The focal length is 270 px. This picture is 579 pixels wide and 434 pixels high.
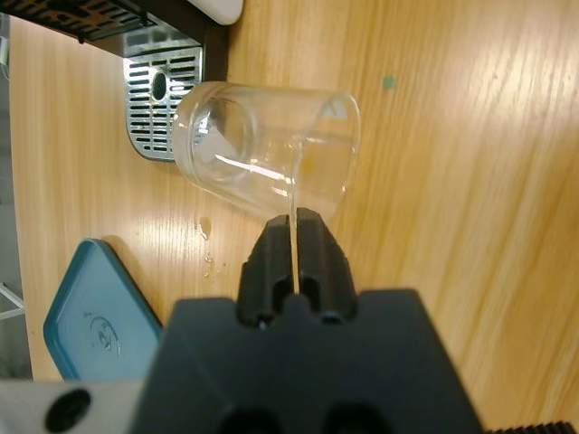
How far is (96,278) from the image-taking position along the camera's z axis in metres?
0.313

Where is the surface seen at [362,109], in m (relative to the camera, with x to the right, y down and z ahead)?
(0.040, -0.074, 0.160)

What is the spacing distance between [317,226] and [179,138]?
95mm

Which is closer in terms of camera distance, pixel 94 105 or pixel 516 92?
pixel 516 92

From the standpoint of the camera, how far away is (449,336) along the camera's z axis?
156 millimetres

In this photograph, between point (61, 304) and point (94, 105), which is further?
point (61, 304)

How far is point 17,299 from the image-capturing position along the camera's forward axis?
232.4cm

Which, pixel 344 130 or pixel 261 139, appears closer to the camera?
pixel 261 139

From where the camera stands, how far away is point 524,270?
136mm

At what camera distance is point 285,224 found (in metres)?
0.096

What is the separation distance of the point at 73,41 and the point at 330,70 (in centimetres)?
30.4

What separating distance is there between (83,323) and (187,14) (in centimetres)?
37.0

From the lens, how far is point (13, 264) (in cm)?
231.0

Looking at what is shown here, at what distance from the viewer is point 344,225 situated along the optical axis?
0.175 m

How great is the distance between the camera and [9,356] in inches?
103.63

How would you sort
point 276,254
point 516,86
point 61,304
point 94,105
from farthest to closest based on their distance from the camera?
point 61,304, point 94,105, point 516,86, point 276,254

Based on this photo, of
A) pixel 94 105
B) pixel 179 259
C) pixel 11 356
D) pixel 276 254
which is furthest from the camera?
pixel 11 356

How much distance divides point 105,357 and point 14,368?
3.681 meters

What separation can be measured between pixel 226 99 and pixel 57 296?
1.238ft

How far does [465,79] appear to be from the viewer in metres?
0.136

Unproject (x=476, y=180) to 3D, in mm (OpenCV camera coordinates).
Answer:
(94, -28, 140)

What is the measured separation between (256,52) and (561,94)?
175mm

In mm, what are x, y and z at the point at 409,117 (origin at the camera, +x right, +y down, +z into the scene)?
(63, -65, 150)
